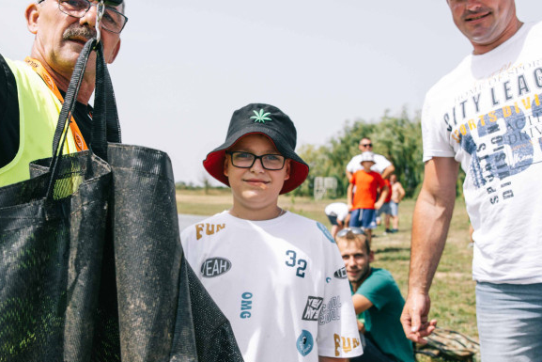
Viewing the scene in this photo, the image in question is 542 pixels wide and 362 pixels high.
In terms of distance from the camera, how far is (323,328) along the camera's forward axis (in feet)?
6.97

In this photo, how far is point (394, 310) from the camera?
4.47 meters

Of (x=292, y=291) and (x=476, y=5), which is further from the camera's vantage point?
(x=476, y=5)

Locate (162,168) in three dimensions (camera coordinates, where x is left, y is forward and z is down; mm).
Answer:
(193, 1025, -21)

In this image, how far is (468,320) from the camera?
6.66 meters

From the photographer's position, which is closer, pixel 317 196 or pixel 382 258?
pixel 382 258

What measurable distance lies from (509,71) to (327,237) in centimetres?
108

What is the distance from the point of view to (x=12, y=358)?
0.92 meters

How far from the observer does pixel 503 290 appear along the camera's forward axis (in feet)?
8.09

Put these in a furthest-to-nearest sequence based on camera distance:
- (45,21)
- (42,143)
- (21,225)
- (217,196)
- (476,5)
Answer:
(217,196)
(476,5)
(45,21)
(42,143)
(21,225)

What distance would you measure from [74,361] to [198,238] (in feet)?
3.84

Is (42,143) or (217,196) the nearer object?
(42,143)

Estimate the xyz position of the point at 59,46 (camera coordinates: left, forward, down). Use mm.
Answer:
(656, 1787, -415)

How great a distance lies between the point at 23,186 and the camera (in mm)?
981

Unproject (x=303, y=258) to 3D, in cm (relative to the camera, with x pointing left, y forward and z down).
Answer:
(-12, 208, 28)

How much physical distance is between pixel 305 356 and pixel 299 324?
115 millimetres

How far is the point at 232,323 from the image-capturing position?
1.98m

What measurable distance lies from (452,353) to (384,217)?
38.4 feet

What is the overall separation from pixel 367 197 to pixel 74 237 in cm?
990

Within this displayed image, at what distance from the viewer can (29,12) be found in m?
2.04

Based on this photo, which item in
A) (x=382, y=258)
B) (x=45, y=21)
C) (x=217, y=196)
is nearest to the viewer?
(x=45, y=21)

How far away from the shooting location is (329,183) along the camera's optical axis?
49348 millimetres

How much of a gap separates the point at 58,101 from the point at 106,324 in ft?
2.36
